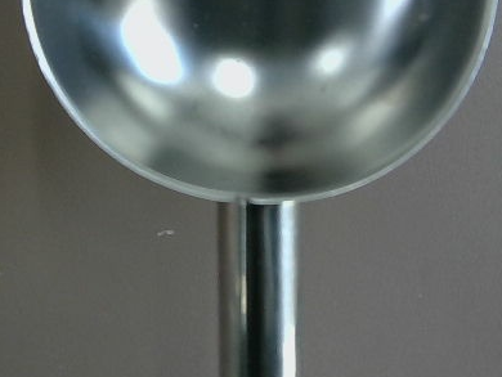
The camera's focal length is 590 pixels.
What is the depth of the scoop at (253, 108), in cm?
13.3
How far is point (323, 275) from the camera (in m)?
0.217
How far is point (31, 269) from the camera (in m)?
0.209
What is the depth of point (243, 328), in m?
0.114
